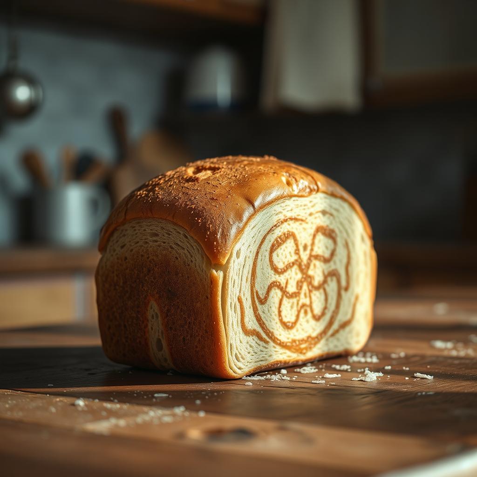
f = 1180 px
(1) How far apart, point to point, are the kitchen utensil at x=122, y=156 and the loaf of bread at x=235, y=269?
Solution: 1.22m
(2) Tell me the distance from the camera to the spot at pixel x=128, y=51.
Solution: 1.90m
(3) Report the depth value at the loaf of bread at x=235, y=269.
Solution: 0.67m
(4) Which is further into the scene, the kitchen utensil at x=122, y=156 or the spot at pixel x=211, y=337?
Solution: the kitchen utensil at x=122, y=156
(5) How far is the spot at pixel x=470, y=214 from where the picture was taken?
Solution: 1.70m
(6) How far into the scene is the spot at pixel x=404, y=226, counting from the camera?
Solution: 1.81m
